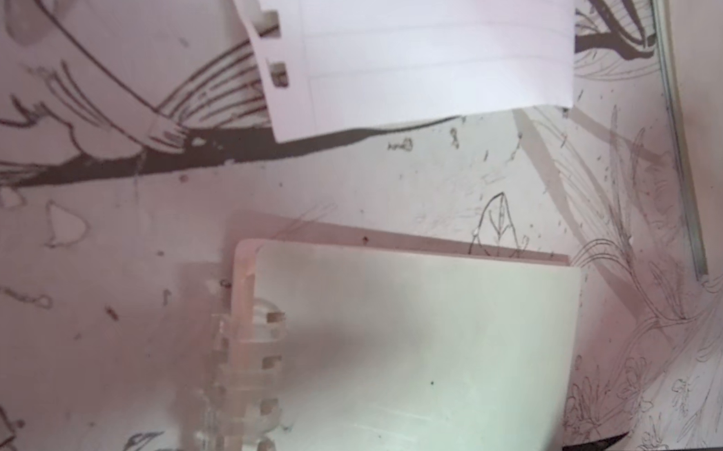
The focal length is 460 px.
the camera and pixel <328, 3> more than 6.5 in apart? No.
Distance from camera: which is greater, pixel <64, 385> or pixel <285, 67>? Pixel <285, 67>.
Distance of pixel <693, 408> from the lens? Around 12.5 in.
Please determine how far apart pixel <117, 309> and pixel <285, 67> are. Around 2.5 in.
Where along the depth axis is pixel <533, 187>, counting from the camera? Around 7.0 in.
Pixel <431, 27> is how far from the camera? Around 5.3 in.
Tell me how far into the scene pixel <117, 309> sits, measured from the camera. Around 3.6 in.
